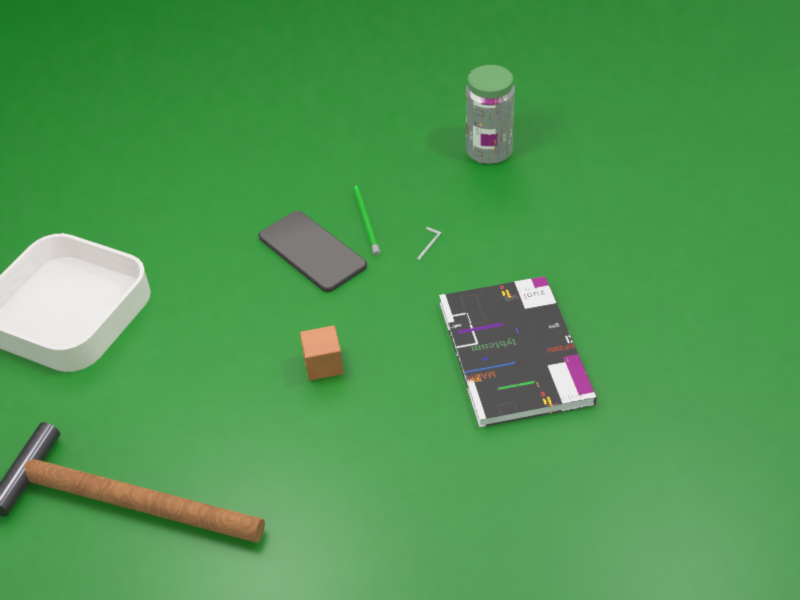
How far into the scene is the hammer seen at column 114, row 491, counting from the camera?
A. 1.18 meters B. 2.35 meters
A
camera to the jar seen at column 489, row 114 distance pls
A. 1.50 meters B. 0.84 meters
A
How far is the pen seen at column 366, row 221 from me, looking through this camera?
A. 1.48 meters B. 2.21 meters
A
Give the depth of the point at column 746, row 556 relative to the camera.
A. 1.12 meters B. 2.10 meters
A
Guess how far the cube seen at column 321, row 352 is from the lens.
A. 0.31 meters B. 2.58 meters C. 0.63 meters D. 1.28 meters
D
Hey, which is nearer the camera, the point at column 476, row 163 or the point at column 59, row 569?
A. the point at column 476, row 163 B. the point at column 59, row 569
B
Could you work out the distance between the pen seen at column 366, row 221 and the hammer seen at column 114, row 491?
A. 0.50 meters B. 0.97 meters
A
